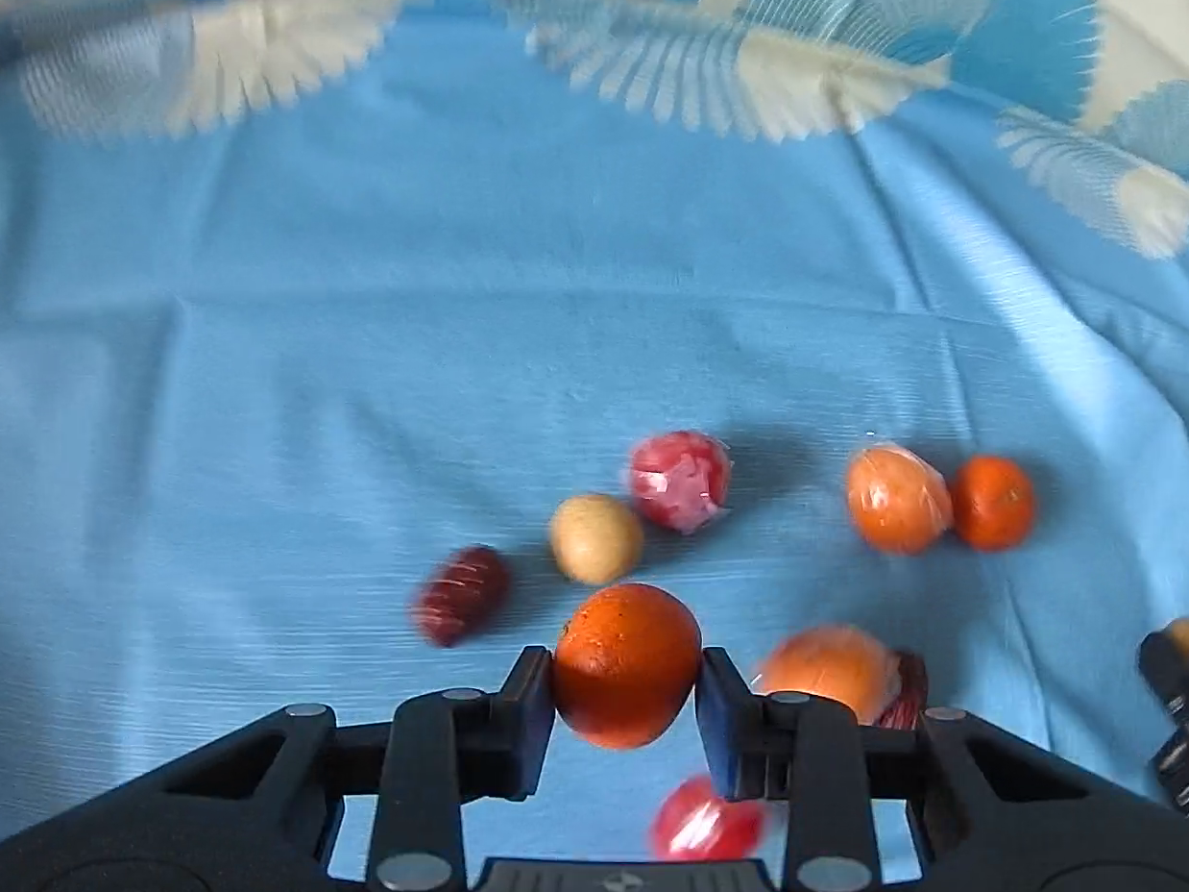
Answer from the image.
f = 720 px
<question>If x increases rightward in the image, is the image x of the dark red ribbed fruit at (x=463, y=595) minus the image x of the wrapped orange at (x=897, y=499) positive or negative?
[1] positive [2] negative</question>
<answer>2</answer>
<question>Sorting the dark red ribbed fruit at (x=463, y=595) and the bare orange at (x=993, y=501) by pixel x in ascending order, which comes first, the dark red ribbed fruit at (x=463, y=595) or the bare orange at (x=993, y=501)?
[1] the bare orange [2] the dark red ribbed fruit</question>
<answer>2</answer>
<question>Would the bare orange at (x=993, y=501) have to shift left in the image to move horizontally toward the tan fruit at (x=597, y=537)?
[1] no [2] yes</question>
<answer>2</answer>
<question>Which way should the camera pan to bring the blue cloth at (x=266, y=388) to the middle of the frame: right or left?
[1] left [2] right</question>
<answer>1</answer>
